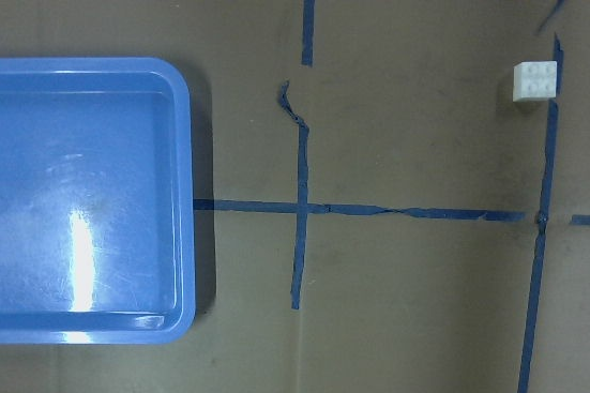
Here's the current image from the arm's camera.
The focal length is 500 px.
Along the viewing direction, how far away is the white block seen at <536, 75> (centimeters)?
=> 45.2
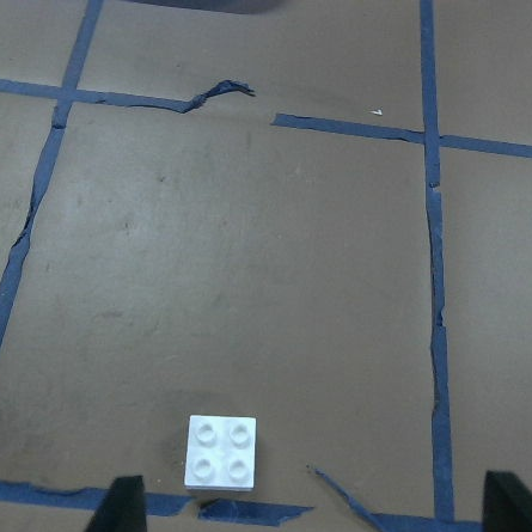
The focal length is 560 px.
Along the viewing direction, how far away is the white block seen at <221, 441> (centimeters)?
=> 26.1
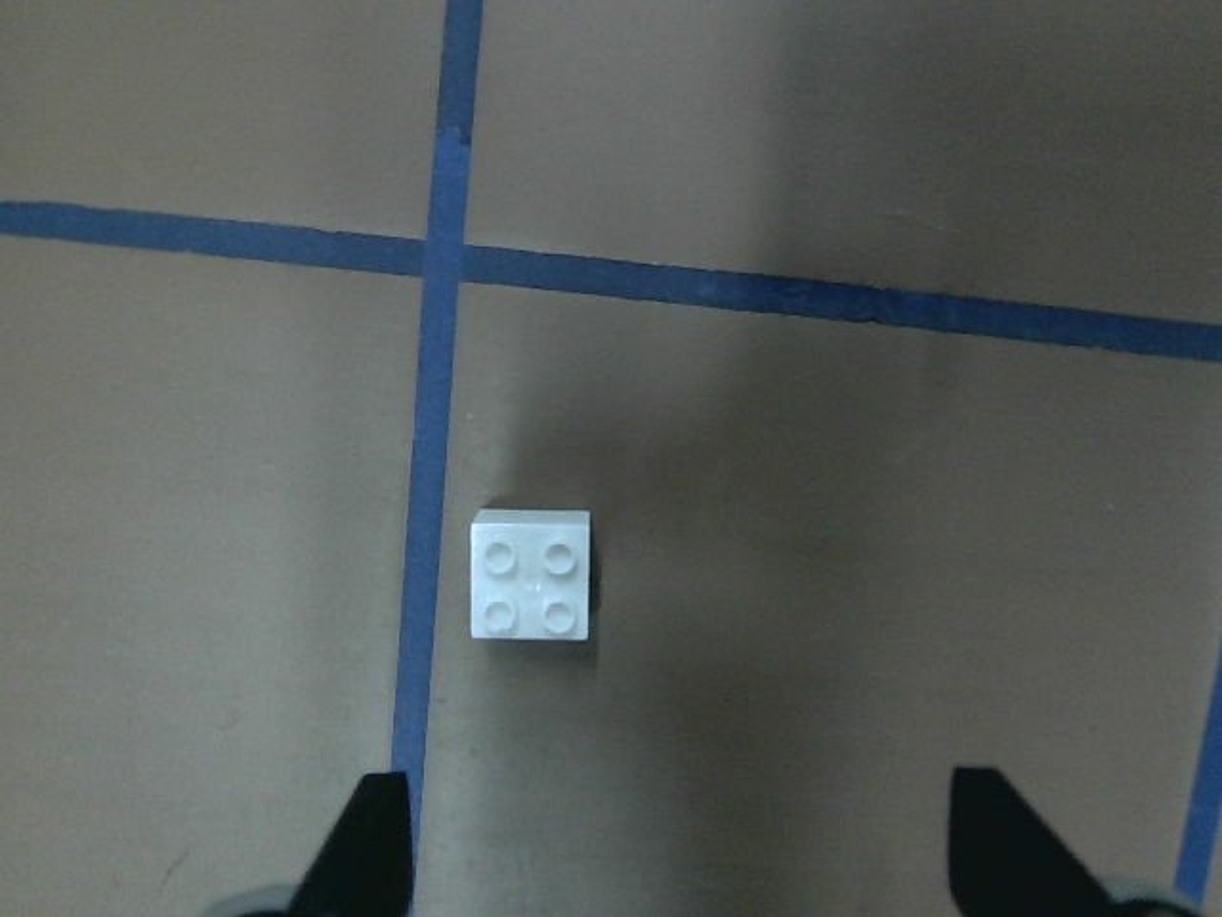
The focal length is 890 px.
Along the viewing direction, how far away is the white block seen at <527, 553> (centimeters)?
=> 22.3
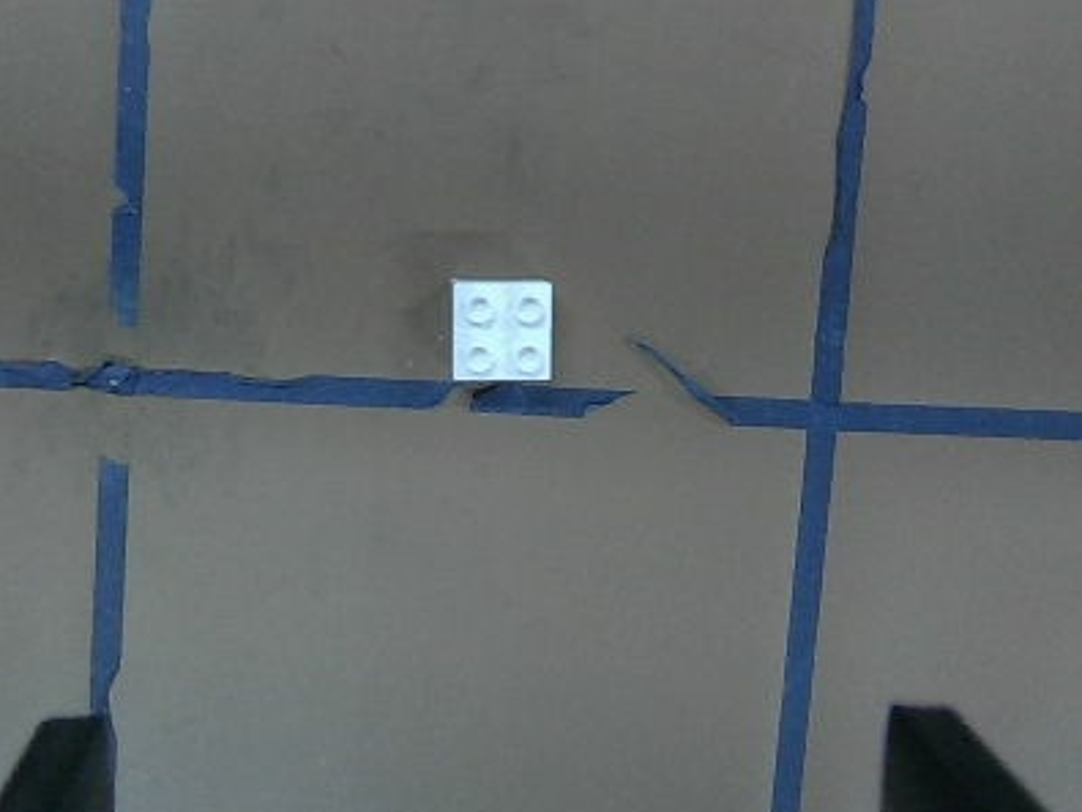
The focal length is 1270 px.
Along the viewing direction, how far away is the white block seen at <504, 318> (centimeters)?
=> 40.8
